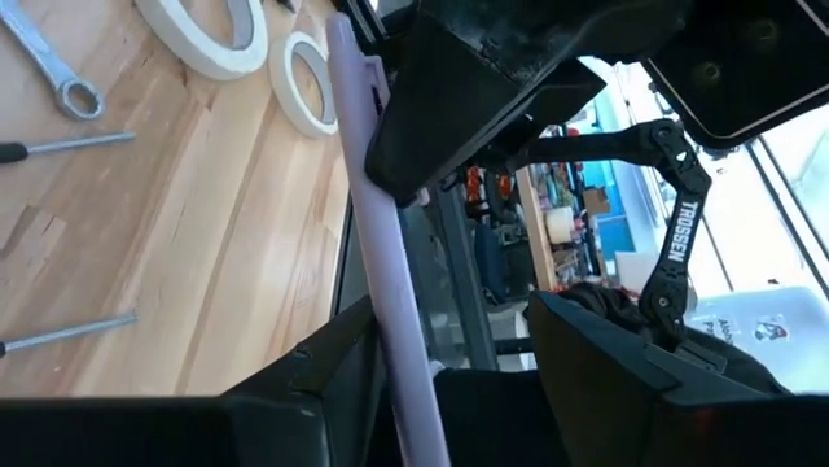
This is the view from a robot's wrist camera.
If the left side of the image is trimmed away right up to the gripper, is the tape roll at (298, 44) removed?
yes
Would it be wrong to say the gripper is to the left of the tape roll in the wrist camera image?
yes
